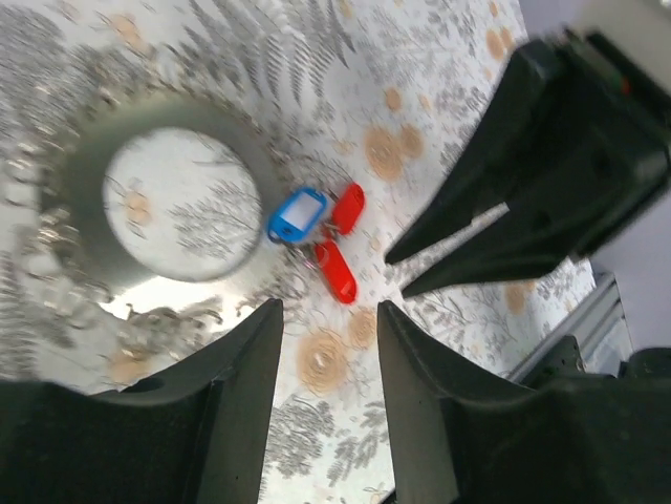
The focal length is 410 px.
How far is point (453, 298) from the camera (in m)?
0.364
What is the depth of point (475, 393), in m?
0.070
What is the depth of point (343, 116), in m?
0.310
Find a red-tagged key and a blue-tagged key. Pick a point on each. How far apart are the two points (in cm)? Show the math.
Red-tagged key: pixel (331, 263), depth ≈ 27.1 cm
Blue-tagged key: pixel (299, 214), depth ≈ 25.2 cm
Offset across the image ≈ 3.6 cm
Depth offset = 27.1 - 25.2 = 1.9 cm
Total distance = √(offset across the image² + depth offset²) = √(3.6² + 1.9²) = 4.1 cm
